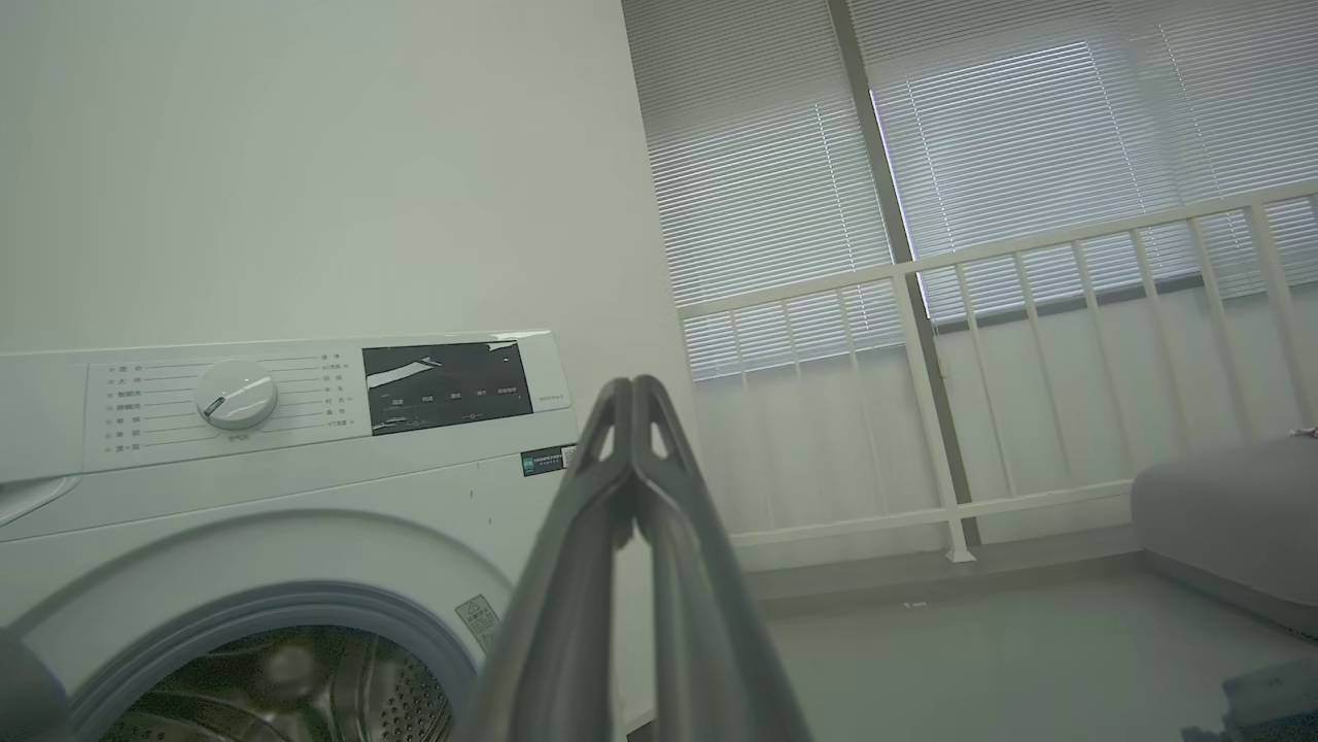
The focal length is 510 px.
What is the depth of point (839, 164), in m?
1.760
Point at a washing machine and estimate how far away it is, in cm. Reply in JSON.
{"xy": [276, 498], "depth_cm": 40.1}
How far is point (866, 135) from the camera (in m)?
1.738
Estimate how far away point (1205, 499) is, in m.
1.053
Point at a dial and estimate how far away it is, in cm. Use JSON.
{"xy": [235, 398], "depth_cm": 39.2}
